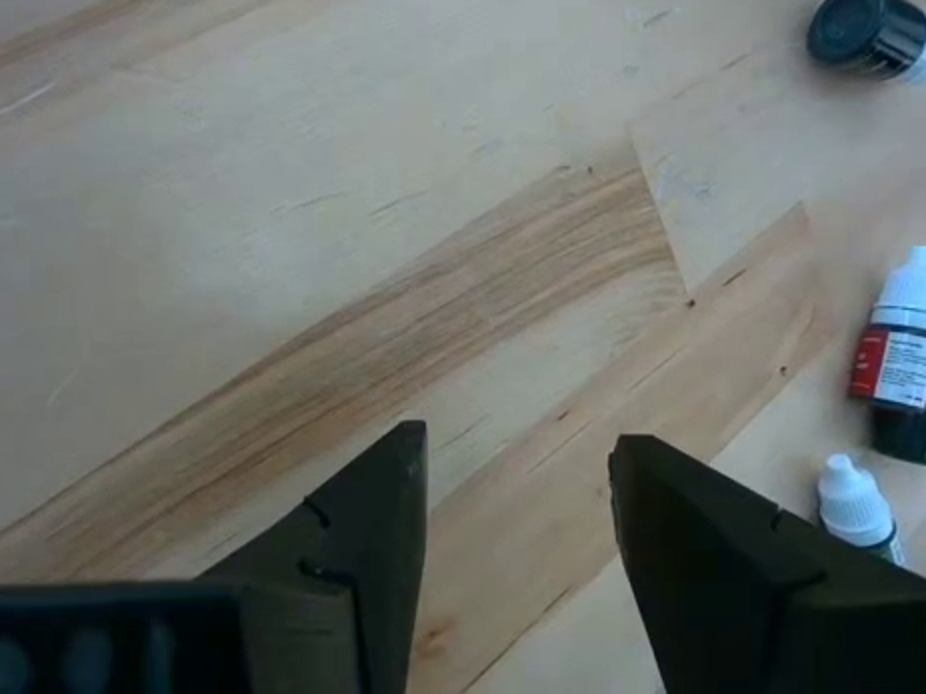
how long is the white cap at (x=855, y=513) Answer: ~2.6 centimetres
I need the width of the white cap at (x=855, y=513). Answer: ~1.7 centimetres
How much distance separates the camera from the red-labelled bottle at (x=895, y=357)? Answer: ~18.0 centimetres
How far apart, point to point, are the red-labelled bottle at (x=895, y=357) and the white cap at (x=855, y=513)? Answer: ~4.5 centimetres
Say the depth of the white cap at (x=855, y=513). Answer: ~17.9 centimetres
